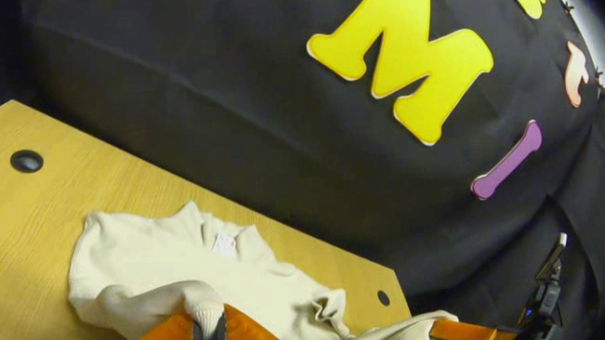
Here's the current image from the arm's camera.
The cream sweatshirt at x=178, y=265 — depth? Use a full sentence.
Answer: As far as I can tell, the cream sweatshirt at x=178, y=265 is 337 mm from the camera.
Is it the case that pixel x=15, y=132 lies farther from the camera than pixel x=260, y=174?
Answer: Nope
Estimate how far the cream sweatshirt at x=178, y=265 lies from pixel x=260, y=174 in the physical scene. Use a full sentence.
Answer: The real-world distance between pixel x=260, y=174 and the cream sweatshirt at x=178, y=265 is approximately 264 mm.
